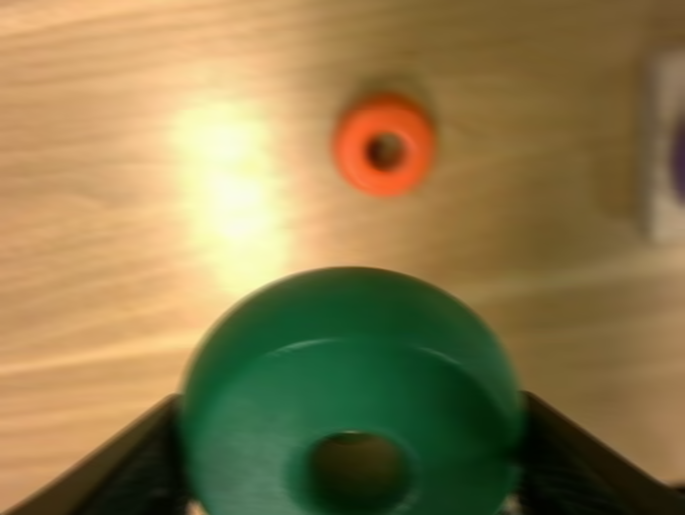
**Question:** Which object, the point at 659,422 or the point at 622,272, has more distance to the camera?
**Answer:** Of the point at 659,422 and the point at 622,272, the camera is farther from the point at 659,422.

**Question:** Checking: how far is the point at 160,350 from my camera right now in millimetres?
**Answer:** From the viewpoint of this photo, the point at 160,350 is 266 mm away.

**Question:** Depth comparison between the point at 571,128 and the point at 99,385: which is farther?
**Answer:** Between the point at 571,128 and the point at 99,385, the object deeper in the scene is the point at 99,385.

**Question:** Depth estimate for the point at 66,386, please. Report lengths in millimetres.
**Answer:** The camera's distance to the point at 66,386 comes out to 276 mm.

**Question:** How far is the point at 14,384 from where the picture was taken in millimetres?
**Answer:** The point at 14,384 appears at a camera distance of 273 mm.

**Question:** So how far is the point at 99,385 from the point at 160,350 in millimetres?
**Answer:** The real-world distance between the point at 99,385 and the point at 160,350 is approximately 46 mm.

